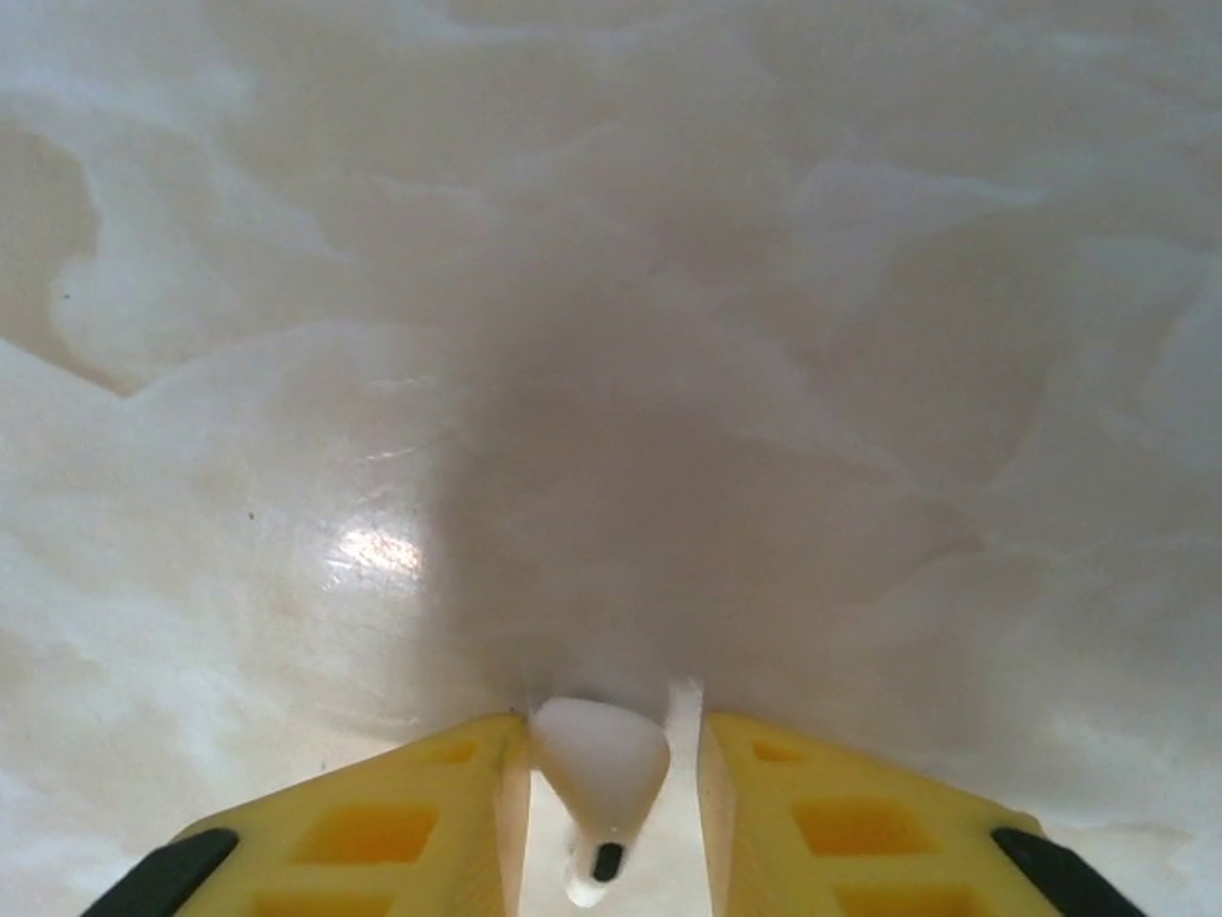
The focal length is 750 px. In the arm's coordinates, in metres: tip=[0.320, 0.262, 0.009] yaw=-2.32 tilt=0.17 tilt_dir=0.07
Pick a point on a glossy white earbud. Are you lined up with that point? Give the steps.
Glossy white earbud: pixel (604, 755)
Where the gripper would land: (616, 750)
Error right in the image ≈ 0.000 m
Error up in the image ≈ 0.004 m
Image right, in the arm's axes = (cos(yaw), sin(yaw)) = (cos(-2.32), sin(-2.32)) = (-0.681, -0.732)
Image up, in the arm's axes = (-sin(yaw), cos(yaw)) = (0.732, -0.681)
Move = error right × image right + error up × image up = 0.000 × (-0.681, -0.732) + 0.004 × (0.732, -0.681) = (0.003, -0.003) m
Target = tip + move = (0.320, 0.262) + (0.003, -0.003) = (0.323, 0.259) m
Length of the move = √(0.003² + (-0.003)²) = 0.004 m
Lined up (within 0.02 m)? 0.004 < 0.02, so yes
